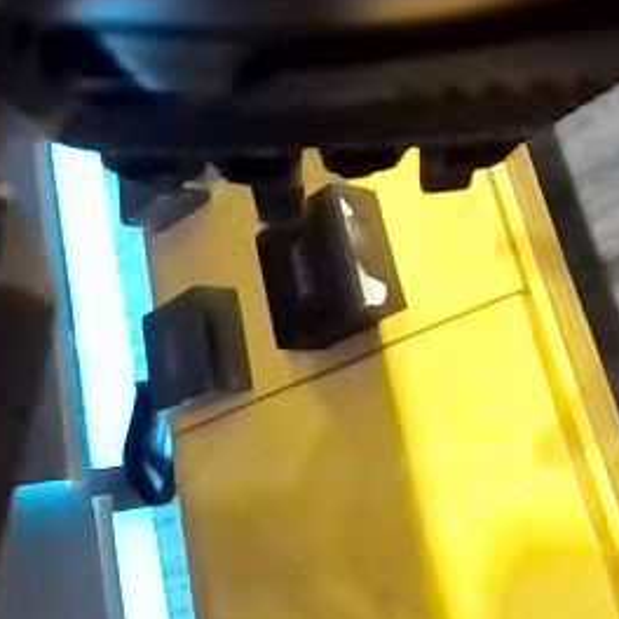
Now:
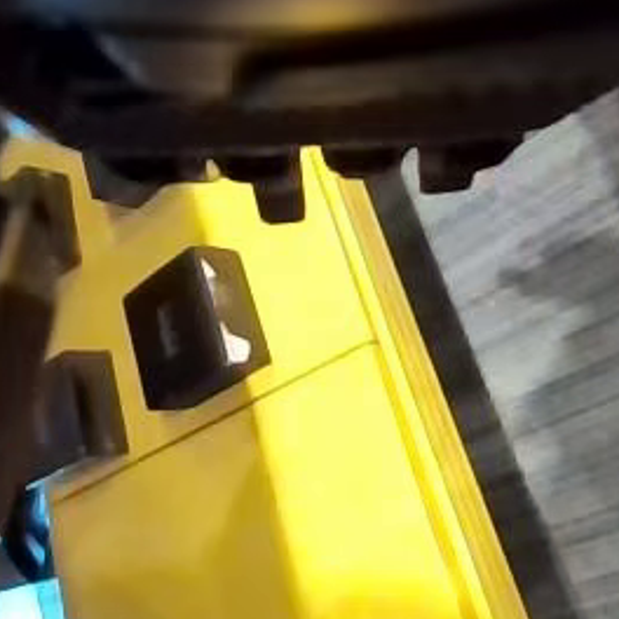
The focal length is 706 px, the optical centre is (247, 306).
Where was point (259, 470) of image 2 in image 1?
[388, 415]
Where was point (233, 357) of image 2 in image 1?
[369, 300]
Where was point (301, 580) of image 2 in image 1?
[429, 530]
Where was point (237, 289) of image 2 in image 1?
[375, 231]
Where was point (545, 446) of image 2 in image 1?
out of view
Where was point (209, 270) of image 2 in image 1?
[347, 209]
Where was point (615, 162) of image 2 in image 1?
out of view
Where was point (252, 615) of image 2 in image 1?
[374, 560]
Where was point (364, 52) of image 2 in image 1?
on the gripper
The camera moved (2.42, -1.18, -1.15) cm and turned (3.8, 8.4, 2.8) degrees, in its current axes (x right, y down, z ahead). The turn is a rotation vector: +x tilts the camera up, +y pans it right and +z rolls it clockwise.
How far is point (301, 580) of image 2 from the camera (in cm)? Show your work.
In image 1: (429, 530)
Lens distortion: small
With the camera's turn undone = (429, 530) rotated by (-3.8, -8.4, -2.8) degrees = (336, 569)
Disparity in x = 336 - 301 = 35 px
Pixels from centre = 336 - 247 = 89 px
Depth = (focal length * move right - pixels from centre * move ahead) / disparity = (706 * 2.42 - 89 * (-1.15)) / 35 = (1708.52 - (-102.35)) / 35 = 1810.87 / 35 = 51.7 cm
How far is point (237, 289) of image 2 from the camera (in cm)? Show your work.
In image 1: (375, 231)
Lens distortion: small
With the camera's turn undone = (375, 231) rotated by (-3.8, -8.4, -2.8) degrees = (267, 275)
Disparity in x = 267 - 237 = 30 px
Pixels from centre = 267 - 247 = 20 px
Depth = (focal length * move right - pixels from centre * move ahead) / disparity = (706 * 2.42 - 20 * (-1.15)) / 30 = (1708.52 - (-23)) / 30 = 1731.52 / 30 = 57.7 cm
